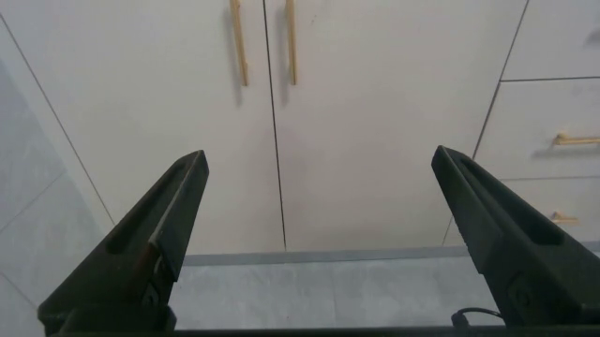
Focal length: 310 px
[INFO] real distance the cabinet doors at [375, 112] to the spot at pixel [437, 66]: 5.0 inches
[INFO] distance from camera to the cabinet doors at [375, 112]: 22.3 inches
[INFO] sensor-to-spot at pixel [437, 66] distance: 20.3 inches
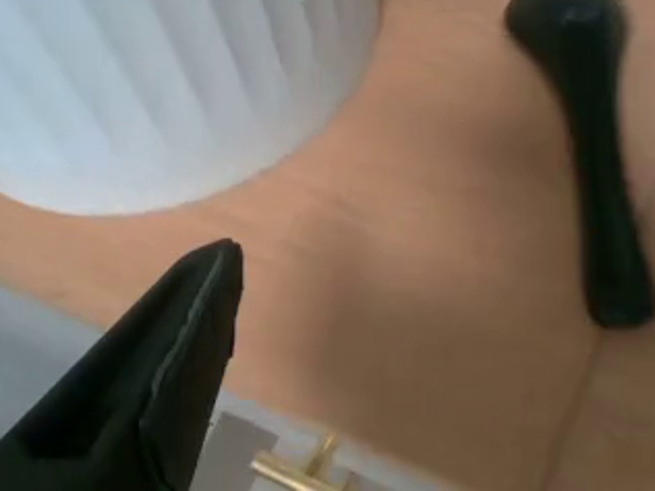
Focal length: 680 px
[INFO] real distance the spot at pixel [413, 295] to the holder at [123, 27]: 4.5 inches
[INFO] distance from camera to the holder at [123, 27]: 6.8 inches
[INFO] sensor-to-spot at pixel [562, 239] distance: 8.8 inches
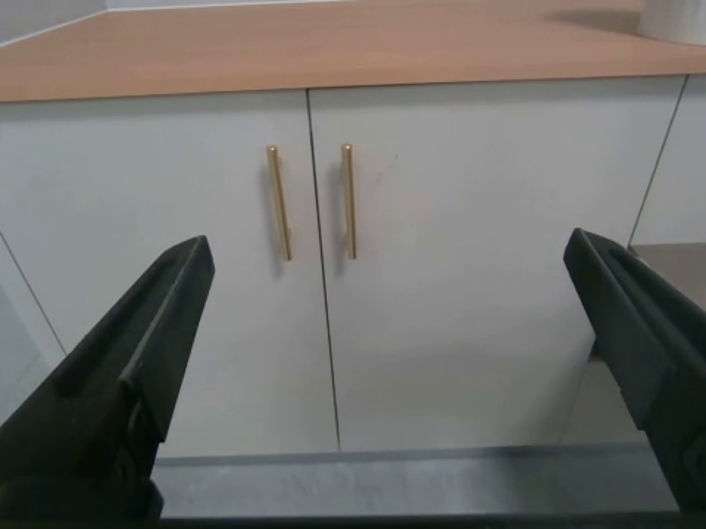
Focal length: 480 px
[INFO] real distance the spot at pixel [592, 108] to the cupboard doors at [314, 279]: 15.2 inches
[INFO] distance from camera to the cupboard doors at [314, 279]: 25.5 inches
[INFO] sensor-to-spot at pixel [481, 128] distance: 20.7 inches
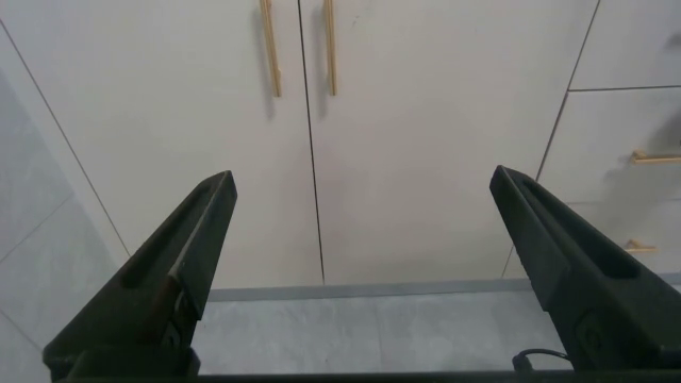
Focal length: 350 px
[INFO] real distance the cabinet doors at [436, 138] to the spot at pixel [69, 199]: 25.7 inches
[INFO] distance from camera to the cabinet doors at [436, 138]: 22.7 inches
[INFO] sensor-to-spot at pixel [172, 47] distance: 19.2 inches
